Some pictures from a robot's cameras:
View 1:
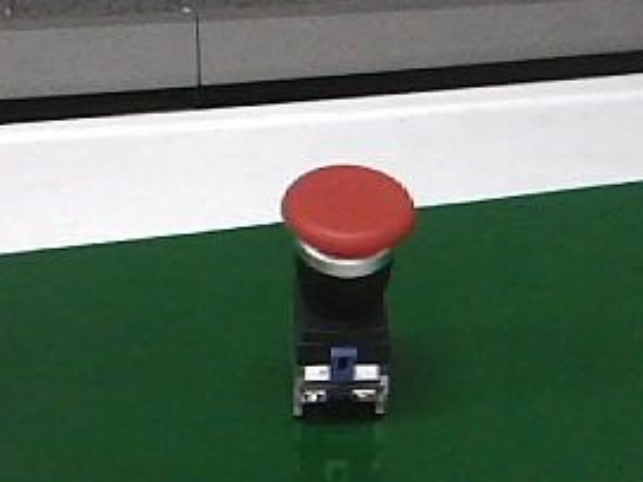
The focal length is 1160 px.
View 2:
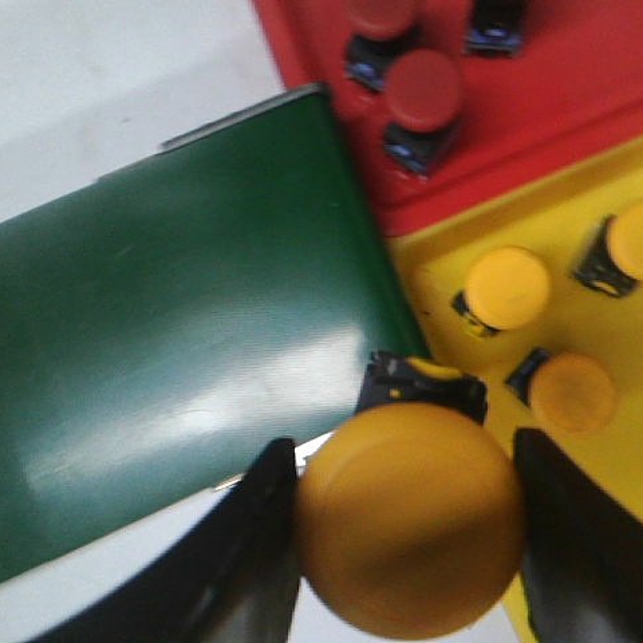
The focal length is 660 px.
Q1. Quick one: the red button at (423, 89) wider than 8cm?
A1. no

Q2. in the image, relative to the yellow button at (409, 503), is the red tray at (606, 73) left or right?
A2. right

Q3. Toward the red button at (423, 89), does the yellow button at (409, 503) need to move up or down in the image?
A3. up

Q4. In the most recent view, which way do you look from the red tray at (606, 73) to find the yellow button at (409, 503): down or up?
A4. down

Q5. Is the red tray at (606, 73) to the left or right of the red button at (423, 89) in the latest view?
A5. right

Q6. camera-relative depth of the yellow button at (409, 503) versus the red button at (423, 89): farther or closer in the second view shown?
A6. closer

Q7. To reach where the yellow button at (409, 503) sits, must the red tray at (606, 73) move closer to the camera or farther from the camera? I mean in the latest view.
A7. closer

